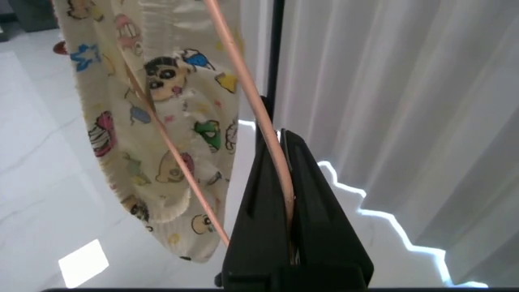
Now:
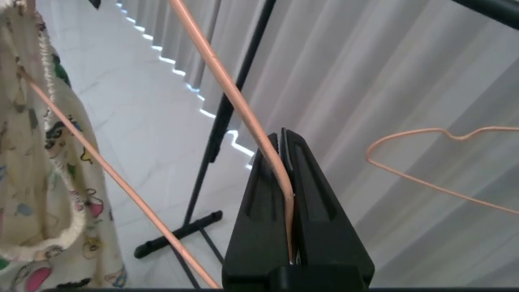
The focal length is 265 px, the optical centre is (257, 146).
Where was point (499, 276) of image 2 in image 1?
out of view
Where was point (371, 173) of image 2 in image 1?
[449, 145]
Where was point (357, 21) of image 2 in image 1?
out of view
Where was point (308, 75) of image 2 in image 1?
[343, 52]
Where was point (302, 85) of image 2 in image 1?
[339, 66]
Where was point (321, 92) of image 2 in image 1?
[364, 68]
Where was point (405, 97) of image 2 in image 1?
[476, 45]
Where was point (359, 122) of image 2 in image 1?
[419, 89]
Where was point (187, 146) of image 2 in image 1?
[237, 159]
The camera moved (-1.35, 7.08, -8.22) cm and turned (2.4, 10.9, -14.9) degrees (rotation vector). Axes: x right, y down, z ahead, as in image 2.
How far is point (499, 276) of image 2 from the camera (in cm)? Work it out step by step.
Match in image 1: out of view, so can't triangulate
Depth by eye ≈ 84.8 cm
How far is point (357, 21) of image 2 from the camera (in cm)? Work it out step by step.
Match in image 1: out of view, so can't triangulate
Depth by eye ≈ 98.7 cm
